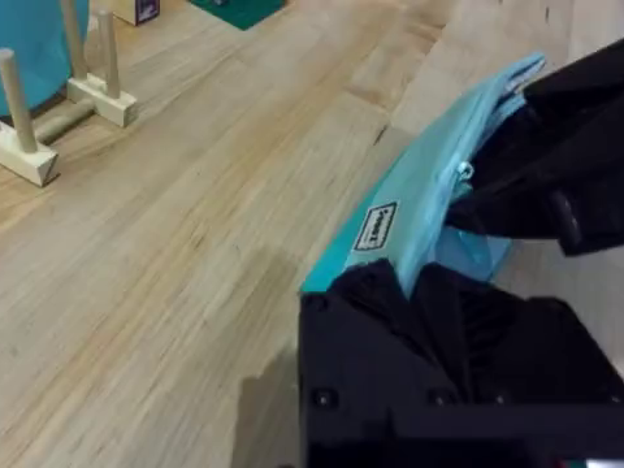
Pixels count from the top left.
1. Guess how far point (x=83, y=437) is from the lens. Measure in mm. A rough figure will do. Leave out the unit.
187
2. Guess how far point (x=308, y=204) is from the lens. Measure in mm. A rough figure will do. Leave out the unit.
300
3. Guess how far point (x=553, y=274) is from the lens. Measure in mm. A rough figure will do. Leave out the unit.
319
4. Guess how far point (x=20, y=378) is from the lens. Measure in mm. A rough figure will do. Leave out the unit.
193
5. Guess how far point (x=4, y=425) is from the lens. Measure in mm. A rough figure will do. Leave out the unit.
182
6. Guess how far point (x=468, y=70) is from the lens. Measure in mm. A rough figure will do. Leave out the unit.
468
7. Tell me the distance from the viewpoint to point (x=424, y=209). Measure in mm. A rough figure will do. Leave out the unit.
200
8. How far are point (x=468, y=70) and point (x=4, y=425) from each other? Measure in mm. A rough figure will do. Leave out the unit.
459
